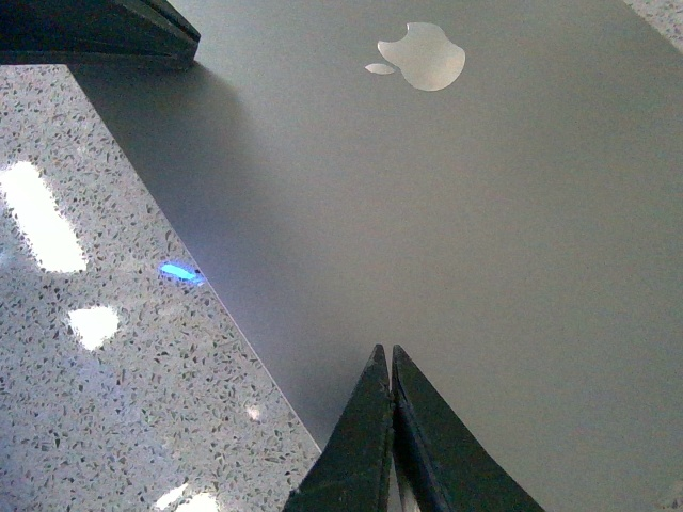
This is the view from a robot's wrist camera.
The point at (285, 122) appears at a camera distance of 13.0 cm.
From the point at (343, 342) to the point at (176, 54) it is 9.9 cm.
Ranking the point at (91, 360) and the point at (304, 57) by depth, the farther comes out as the point at (91, 360).
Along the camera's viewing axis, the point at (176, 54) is 12.6 cm out.
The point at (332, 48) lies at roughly 13.8 cm from the camera.
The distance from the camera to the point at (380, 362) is 8.9 cm.
